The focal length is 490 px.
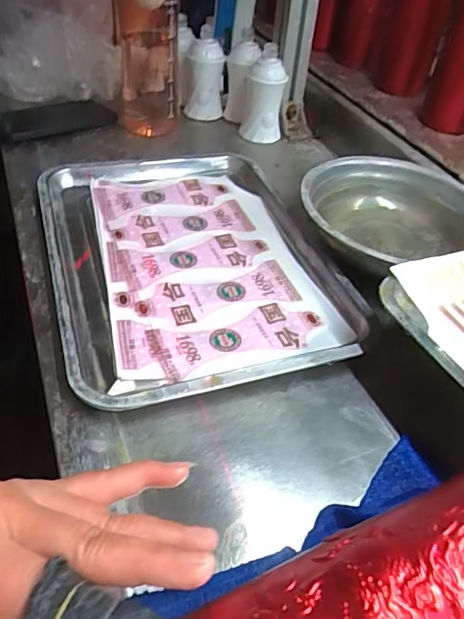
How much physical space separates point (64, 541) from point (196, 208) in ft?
1.370

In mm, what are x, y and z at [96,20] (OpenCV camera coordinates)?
(-210, -446, 757)

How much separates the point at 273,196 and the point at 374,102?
360 millimetres

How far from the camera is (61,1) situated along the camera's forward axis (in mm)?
730

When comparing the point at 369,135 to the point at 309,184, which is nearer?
the point at 309,184

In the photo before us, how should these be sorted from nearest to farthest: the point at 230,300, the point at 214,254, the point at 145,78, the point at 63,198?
the point at 230,300 < the point at 214,254 < the point at 63,198 < the point at 145,78

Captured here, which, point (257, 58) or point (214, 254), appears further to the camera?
point (257, 58)

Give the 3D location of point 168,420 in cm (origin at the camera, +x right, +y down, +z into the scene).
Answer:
(-4.6, 8.0, 35.5)

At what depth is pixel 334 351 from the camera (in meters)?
0.389

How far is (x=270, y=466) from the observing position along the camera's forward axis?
0.338m

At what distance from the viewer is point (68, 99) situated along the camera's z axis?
2.324ft

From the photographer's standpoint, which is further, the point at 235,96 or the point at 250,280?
the point at 235,96

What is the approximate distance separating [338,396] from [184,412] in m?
0.122

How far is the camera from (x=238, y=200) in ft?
1.874

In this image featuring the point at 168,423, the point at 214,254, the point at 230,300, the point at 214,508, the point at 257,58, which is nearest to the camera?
the point at 214,508

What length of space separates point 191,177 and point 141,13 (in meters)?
0.219

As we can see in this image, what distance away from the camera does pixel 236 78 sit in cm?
71.6

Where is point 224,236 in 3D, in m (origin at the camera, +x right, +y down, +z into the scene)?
(-0.008, -0.078, 0.520)

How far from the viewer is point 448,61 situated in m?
0.716

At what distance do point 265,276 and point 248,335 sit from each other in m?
0.082

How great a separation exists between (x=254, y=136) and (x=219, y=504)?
53.5cm

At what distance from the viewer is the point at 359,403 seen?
1.258 ft

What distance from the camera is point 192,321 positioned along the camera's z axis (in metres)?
0.423
